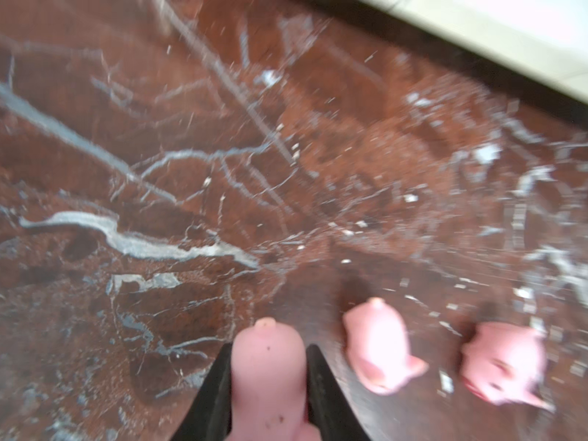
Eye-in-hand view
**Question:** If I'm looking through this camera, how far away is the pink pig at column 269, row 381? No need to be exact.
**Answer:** Approximately 3 in.

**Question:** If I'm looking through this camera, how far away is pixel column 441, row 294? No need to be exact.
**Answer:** Approximately 7 in.

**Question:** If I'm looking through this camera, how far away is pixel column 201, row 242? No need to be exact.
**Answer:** Approximately 6 in.

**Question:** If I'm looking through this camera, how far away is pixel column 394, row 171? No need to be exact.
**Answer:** Approximately 7 in.

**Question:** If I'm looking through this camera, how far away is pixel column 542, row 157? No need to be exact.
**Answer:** Approximately 9 in.

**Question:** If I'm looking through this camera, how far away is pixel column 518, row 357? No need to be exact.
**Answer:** Approximately 6 in.

